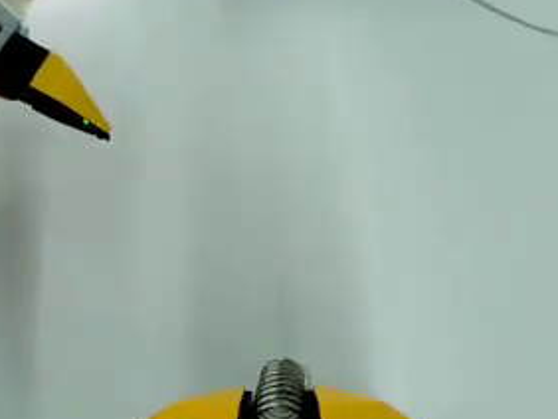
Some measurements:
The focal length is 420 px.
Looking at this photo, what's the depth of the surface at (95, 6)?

approximately 33.0 cm

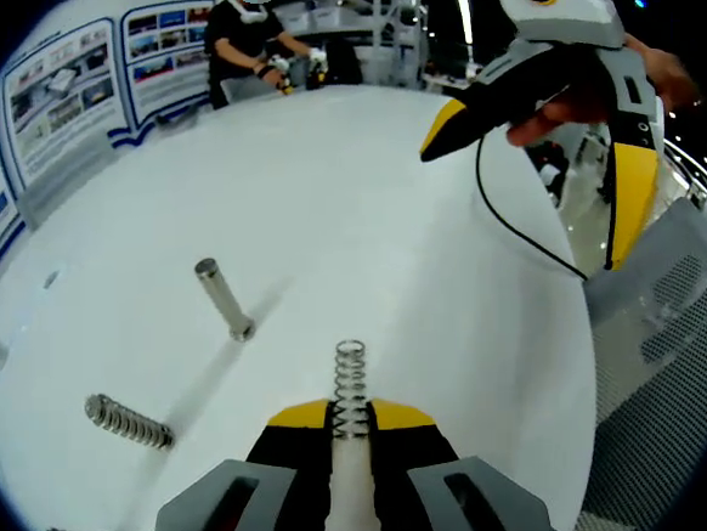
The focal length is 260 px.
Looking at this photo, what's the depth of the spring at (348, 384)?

approximately 12.3 cm

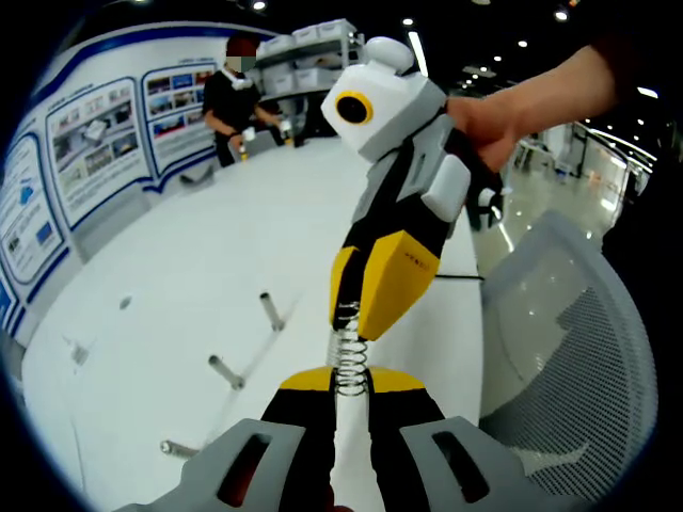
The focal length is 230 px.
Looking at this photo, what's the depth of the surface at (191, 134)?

approximately 165.0 cm

